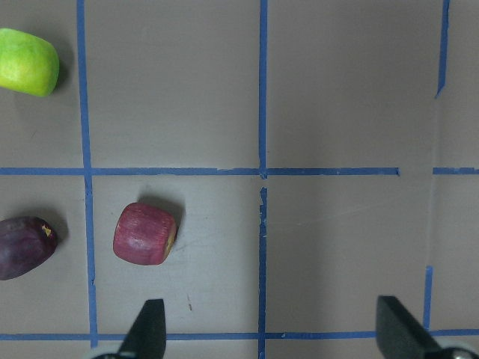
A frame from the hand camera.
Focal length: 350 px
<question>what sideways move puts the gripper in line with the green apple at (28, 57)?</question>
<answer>25.7 cm left.</answer>
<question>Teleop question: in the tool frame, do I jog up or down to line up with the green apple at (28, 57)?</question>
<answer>Up.</answer>
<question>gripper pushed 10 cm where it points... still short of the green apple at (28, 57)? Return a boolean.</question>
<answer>True</answer>
